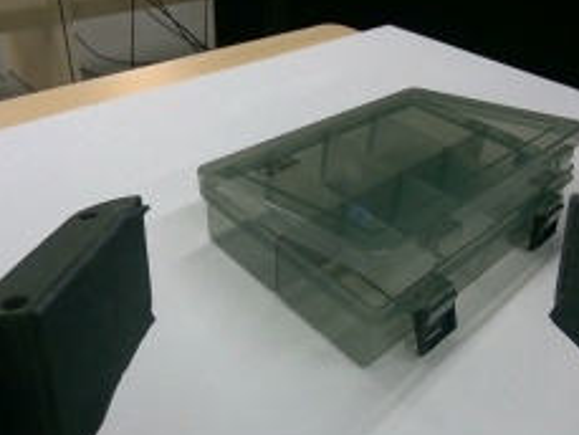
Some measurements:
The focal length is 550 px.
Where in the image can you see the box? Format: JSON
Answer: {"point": [393, 198]}
